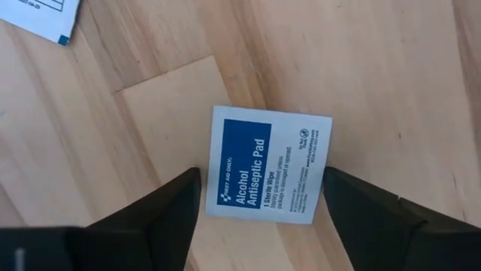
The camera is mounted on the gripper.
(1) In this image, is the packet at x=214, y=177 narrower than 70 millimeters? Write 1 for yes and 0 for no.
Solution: 1
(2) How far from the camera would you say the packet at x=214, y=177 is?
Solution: 10.5 centimeters.
